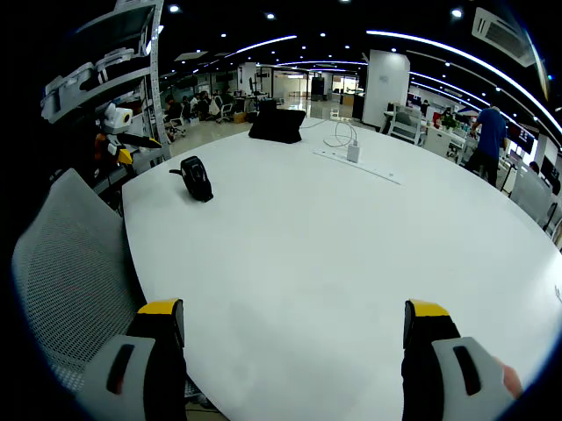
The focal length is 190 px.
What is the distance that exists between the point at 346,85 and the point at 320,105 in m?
1.298

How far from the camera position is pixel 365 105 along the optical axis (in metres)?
4.595

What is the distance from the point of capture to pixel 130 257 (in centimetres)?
25.3

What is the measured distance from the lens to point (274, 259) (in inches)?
10.34

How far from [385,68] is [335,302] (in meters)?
6.212

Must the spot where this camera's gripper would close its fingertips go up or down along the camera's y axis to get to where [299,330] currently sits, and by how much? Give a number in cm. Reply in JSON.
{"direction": "down", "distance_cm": 6.8}

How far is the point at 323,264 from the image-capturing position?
25.5 cm

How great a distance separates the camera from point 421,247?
270mm

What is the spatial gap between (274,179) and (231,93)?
19.186 ft

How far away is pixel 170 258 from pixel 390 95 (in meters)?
6.030

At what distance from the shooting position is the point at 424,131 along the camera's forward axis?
7.374 ft

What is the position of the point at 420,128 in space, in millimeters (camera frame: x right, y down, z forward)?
(2019, -1339, 2105)

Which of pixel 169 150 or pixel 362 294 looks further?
pixel 169 150

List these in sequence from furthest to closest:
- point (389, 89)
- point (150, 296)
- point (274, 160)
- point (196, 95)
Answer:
1. point (196, 95)
2. point (389, 89)
3. point (274, 160)
4. point (150, 296)

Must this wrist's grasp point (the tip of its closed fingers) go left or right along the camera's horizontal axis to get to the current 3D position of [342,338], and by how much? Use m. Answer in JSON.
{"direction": "right", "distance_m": 0.056}

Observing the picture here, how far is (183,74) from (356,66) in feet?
18.790

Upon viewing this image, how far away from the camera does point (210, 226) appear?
31.6cm

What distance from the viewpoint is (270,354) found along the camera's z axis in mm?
159

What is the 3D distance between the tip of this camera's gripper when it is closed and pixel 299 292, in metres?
0.103

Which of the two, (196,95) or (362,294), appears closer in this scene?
(362,294)

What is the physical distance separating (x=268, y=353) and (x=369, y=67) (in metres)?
6.401

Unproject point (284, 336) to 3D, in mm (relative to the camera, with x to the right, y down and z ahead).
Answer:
(-4, 134, 176)

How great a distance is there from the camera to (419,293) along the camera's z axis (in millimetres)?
204

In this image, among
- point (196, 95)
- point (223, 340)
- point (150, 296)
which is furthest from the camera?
point (196, 95)

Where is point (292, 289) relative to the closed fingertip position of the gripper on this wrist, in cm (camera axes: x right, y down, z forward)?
(0.1, 3.3, 9.9)

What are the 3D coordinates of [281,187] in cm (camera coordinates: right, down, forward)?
(-1.6, -6.4, 41.5)

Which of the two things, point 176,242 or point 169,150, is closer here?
point 176,242
